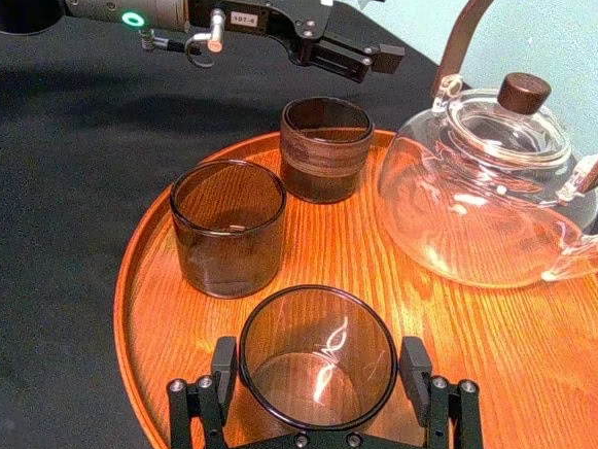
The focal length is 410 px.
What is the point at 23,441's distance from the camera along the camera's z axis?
0.188m

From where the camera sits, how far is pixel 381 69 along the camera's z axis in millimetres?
291

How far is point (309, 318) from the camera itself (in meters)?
0.194

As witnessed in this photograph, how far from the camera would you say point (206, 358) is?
0.723 ft

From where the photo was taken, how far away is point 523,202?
231 mm

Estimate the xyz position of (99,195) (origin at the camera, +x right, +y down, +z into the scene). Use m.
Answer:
(-0.155, -0.023, 0.315)

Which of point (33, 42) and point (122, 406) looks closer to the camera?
point (122, 406)

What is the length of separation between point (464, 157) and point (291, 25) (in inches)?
5.68

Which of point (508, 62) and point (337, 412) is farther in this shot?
point (508, 62)

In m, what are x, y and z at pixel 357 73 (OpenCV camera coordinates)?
(0.041, -0.105, 0.282)

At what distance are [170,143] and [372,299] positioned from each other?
0.234 m

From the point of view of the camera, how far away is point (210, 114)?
41.7cm

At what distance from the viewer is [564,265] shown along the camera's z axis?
241 mm

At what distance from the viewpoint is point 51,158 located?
343mm

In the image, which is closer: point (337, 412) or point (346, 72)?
point (337, 412)

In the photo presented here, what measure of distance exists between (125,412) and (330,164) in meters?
0.199

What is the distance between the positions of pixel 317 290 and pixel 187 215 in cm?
11.3
